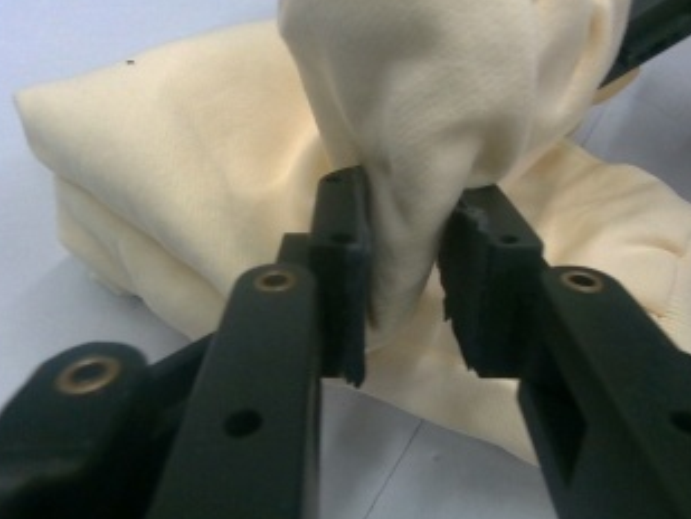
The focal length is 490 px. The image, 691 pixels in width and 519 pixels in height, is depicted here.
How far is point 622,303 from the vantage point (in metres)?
0.07

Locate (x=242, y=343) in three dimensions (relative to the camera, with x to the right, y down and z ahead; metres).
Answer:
(-0.013, 0.011, 0.063)

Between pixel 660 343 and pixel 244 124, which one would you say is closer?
pixel 660 343

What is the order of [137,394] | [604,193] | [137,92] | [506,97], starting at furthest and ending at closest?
1. [604,193]
2. [137,92]
3. [506,97]
4. [137,394]

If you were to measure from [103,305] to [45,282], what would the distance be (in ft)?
0.06

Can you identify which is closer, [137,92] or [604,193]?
[137,92]

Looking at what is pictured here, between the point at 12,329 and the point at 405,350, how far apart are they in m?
0.11

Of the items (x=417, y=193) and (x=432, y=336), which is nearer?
(x=417, y=193)

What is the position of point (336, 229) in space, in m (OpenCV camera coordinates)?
(-0.001, -0.005, 0.081)

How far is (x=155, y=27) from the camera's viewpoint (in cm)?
21.4

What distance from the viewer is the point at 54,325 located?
0.14 meters

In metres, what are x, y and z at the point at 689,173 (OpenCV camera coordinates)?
(0.158, -0.040, 0.214)

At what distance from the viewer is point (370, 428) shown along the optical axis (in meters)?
0.14

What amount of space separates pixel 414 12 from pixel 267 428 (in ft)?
0.22

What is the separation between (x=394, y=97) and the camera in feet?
0.28

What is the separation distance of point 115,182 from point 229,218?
24 mm

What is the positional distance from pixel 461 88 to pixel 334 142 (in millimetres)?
34

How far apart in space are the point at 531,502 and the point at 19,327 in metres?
0.15

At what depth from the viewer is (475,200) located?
0.09 m

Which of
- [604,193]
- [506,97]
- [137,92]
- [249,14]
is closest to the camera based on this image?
[506,97]

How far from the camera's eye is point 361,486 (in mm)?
131

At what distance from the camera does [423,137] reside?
8.6cm

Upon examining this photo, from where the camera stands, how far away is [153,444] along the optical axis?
2.51 inches
